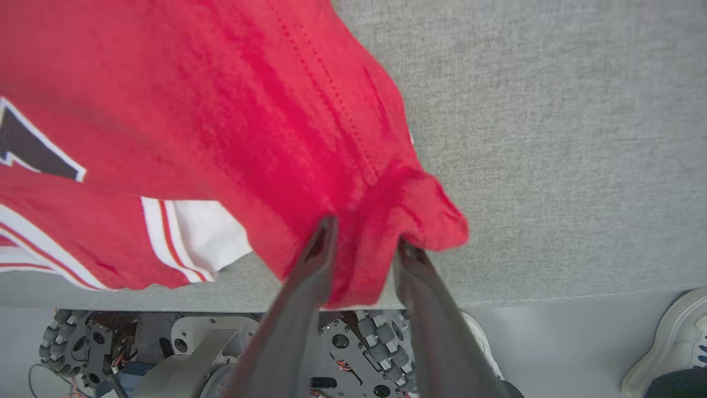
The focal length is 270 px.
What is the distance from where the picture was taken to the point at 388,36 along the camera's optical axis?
0.098 metres

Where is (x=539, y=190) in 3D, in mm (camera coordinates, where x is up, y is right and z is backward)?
(3, 82, -117)

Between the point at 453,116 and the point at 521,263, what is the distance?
0.269 ft

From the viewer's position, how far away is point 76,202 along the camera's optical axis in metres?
0.118

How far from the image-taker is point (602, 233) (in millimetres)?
120

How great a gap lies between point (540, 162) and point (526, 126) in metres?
0.017

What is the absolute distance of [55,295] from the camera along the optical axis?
6.79 inches

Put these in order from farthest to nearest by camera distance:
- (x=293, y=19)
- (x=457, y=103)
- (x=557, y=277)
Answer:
(x=557, y=277), (x=457, y=103), (x=293, y=19)

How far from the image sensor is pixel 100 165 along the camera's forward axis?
0.339 ft

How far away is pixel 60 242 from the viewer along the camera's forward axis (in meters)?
0.130

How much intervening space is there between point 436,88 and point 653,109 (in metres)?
0.087

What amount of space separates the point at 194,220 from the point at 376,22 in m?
0.111

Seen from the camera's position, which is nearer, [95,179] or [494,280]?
[95,179]

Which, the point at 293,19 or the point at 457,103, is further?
the point at 457,103

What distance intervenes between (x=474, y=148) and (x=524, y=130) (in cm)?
2.0

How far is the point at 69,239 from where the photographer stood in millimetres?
129

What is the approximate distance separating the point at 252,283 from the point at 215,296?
28 mm

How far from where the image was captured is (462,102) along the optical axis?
0.348 ft

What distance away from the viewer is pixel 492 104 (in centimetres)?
10.5

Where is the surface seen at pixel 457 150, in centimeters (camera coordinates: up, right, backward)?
(2.0, 4.4, -11.3)

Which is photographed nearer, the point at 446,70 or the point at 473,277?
the point at 446,70

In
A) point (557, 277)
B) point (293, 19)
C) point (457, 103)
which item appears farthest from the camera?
point (557, 277)

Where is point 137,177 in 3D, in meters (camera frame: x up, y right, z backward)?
(0.008, -0.086, -0.106)
